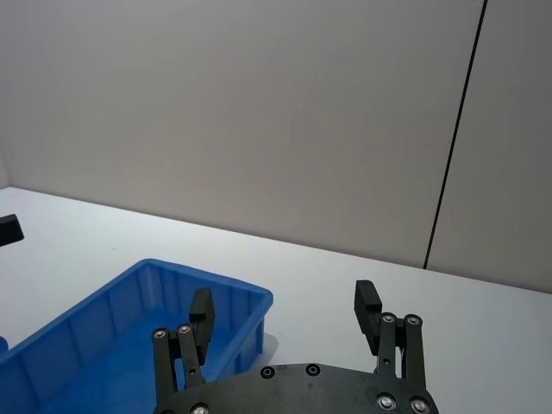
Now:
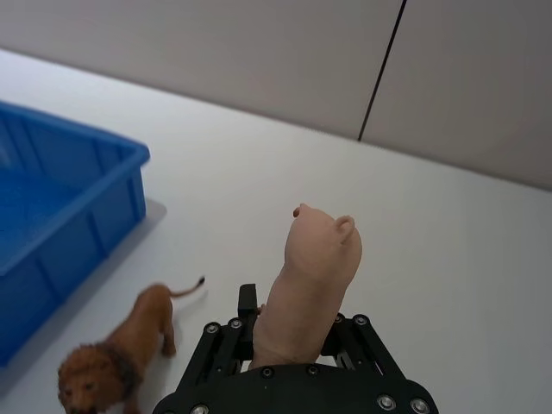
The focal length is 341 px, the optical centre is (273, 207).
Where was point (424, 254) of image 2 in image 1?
[515, 379]
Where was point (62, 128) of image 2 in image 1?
[205, 279]
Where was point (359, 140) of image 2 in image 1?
[424, 268]
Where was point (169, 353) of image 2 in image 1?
out of view
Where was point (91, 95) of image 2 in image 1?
[197, 242]
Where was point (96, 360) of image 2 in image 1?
out of view
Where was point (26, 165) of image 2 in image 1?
[166, 306]
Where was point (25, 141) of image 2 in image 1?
[172, 289]
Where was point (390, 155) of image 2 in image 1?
[456, 281]
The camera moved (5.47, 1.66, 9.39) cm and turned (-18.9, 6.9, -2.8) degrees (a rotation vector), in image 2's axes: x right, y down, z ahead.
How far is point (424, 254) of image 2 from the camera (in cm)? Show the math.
In image 1: (515, 379)
Lens distortion: small
Without the rotation = (515, 379) rotated by (18.9, -6.9, 2.8) degrees = (433, 256)
Disparity in x = 433 - 424 = 9 px, too small to triangulate
Depth by eye ≈ 32.6 cm
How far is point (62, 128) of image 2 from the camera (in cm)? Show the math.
In image 1: (205, 279)
Lens distortion: small
Without the rotation = (205, 279) rotated by (18.9, -6.9, 2.8) degrees = (161, 161)
Disparity in x = 161 - 62 = 99 px
Pixels from centre = 161 - 273 = -112 px
Depth = (focal length * move right - pixels from centre * move ahead) / disparity = (341 * 5.47 - (-112) * 9.39) / 99 = (1865.27 - (-1051.68)) / 99 = 2916.95 / 99 = 29.5 cm
